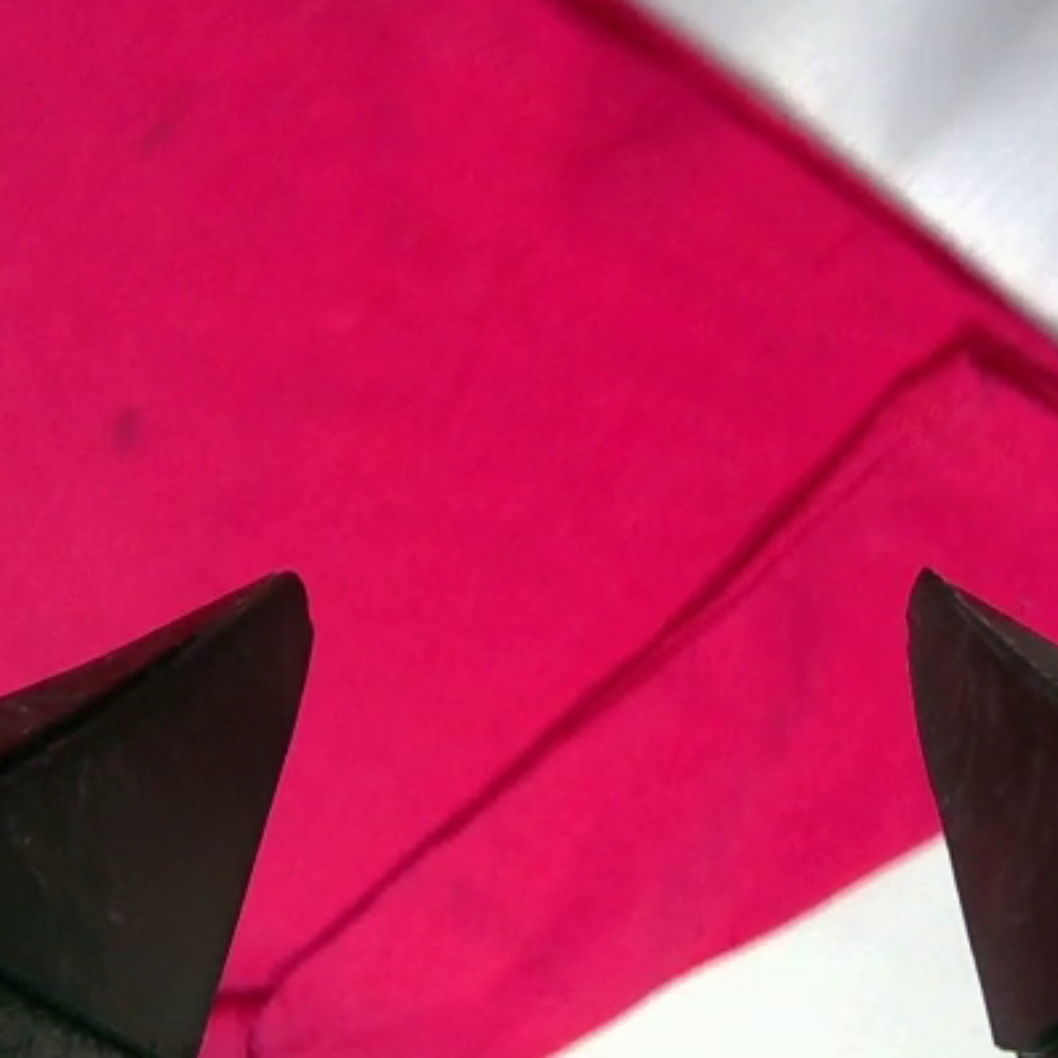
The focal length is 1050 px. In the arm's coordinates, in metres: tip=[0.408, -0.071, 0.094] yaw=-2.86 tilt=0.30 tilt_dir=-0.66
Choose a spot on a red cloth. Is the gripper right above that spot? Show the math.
Red cloth: at (241, 217)
Going straight down, the gripper lands at: (688, 331)
Gap right in the image ≈ -0.092 m
Gap up in the image ≈ 0.019 m
Image right, in the arm's axes = (cos(yaw), sin(yaw)) = (cos(-2.86), sin(-2.86)) = (-0.961, -0.278)
Image up, in the arm's axes = (-sin(yaw), cos(yaw)) = (0.278, -0.961)
Move = gap right × image right + gap up × image up = -0.092 × (-0.961, -0.278) + 0.019 × (0.278, -0.961) = (0.094, 0.007) m
New position = tip + move = (0.408, -0.071) + (0.094, 0.007) = (0.502, -0.064) m
Distance to move = √(0.094² + 0.007²) = 0.094 m
Lined up (within 0.02 m)? 0.094 ≥ 0.02, so no
